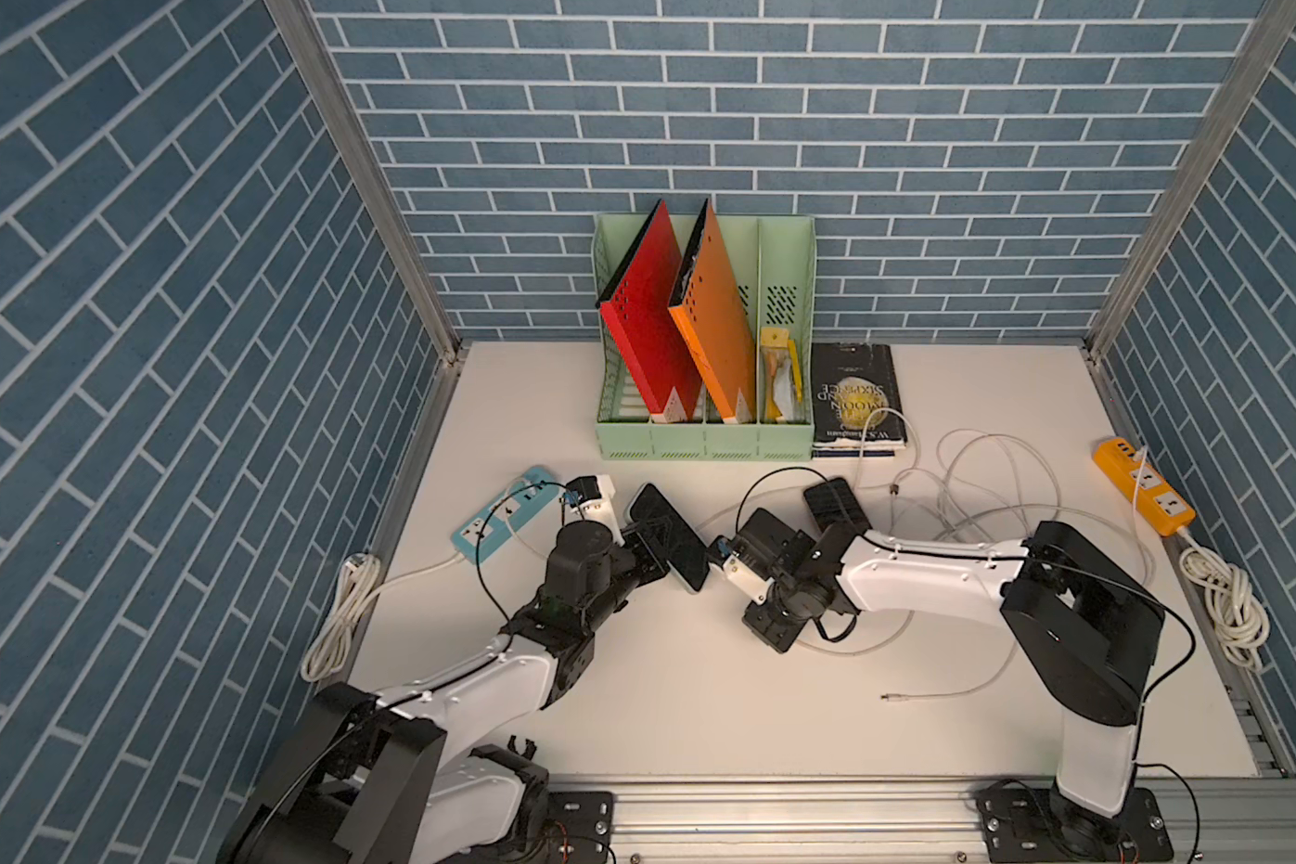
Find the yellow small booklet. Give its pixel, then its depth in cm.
(783, 367), 115.0 cm
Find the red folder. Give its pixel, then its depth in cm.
(635, 303), 88.5 cm
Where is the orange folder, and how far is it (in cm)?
(705, 305), 89.2 cm
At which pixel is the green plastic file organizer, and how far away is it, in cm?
(771, 261), 109.0 cm
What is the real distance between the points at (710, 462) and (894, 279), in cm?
44.7
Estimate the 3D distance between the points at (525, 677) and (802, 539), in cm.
30.2
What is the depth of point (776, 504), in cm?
101.5
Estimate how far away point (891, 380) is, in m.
1.153
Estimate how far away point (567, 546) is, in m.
0.680
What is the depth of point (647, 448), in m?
1.048
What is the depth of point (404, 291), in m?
1.139
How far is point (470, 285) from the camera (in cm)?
117.6
